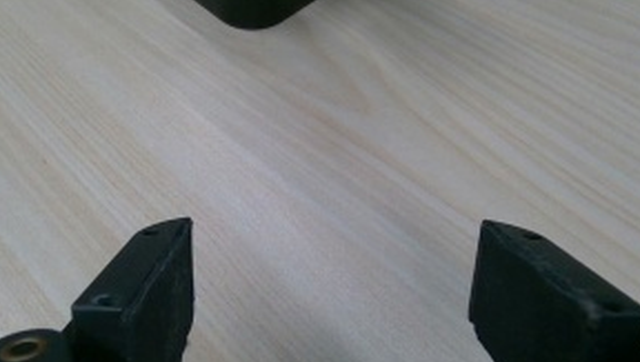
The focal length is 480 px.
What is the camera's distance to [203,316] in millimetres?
144

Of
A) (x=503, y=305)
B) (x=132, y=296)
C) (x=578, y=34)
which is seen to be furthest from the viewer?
(x=578, y=34)

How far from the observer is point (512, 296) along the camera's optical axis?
0.282 feet

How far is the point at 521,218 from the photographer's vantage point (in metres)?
0.17

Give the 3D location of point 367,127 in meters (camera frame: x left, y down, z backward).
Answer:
(-0.018, -0.020, -0.190)

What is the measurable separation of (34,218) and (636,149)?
223mm

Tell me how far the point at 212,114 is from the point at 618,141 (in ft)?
0.52

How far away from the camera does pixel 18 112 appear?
0.18 m

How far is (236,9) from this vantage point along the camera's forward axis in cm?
20.7

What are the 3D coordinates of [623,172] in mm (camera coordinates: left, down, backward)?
(-113, -3, -189)

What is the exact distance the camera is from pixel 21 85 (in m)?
0.19

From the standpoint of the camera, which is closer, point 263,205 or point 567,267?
point 567,267

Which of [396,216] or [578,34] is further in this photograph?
[578,34]

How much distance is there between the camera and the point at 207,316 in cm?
14.4

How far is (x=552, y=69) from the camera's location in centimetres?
21.8

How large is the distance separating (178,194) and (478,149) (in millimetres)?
113

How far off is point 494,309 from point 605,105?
0.503ft

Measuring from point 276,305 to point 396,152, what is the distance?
2.94 inches

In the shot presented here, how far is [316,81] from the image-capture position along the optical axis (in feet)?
0.66

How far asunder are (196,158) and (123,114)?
0.118 feet

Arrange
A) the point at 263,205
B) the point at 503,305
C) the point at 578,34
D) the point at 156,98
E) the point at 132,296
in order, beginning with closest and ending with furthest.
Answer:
the point at 132,296, the point at 503,305, the point at 263,205, the point at 156,98, the point at 578,34

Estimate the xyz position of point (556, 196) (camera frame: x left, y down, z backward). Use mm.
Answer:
(-85, 6, -180)
